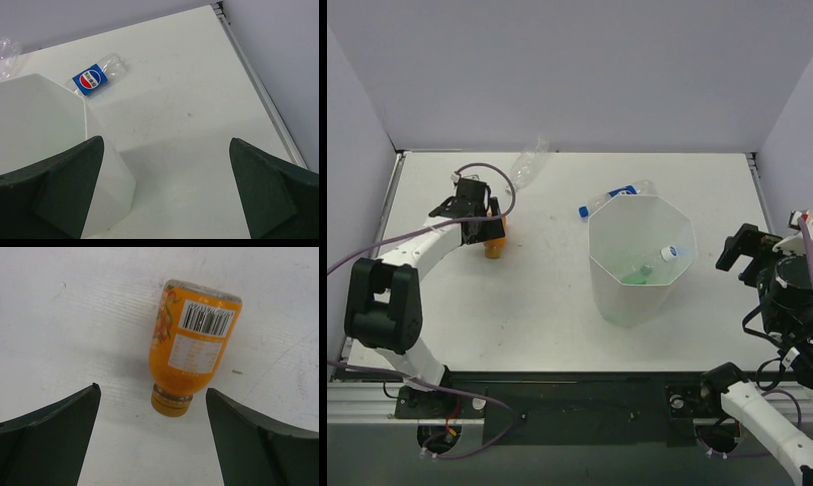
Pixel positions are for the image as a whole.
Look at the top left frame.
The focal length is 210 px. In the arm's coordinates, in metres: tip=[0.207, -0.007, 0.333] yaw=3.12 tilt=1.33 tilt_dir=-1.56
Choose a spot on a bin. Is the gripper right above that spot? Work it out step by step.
Bin: at (42, 126)
Going straight down, the gripper lands at: (188, 193)
Error right in the image: about -0.223 m
Error up in the image: about 0.083 m
Image right, in the arm's axes = (cos(yaw), sin(yaw)) = (cos(3.12), sin(3.12)) = (-1.000, 0.022)
Image up, in the arm's axes = (-sin(yaw), cos(yaw)) = (-0.022, -1.000)
Move = error right * image right + error up * image up = -0.223 * (-1.000, 0.022) + 0.083 * (-0.022, -1.000) = (0.221, -0.088) m
New position = tip + move = (0.207, -0.007) + (0.221, -0.088) = (0.428, -0.095) m
Distance to move = sqrt(0.221^2 + (-0.088)^2) = 0.238 m
Lined up (within 0.02 m)? 0.238 >= 0.02, so no
